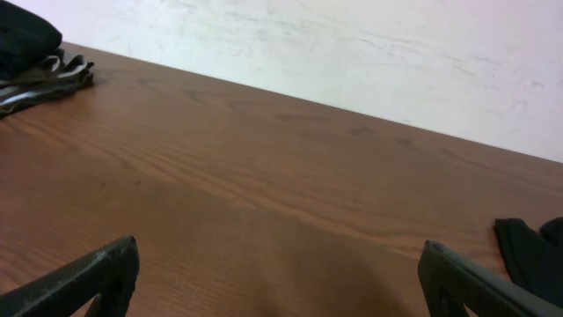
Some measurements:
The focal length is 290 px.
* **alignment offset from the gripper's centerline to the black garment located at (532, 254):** 0.288 meters to the right and 0.164 meters down.
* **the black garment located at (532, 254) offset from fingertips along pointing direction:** 0.178 meters.
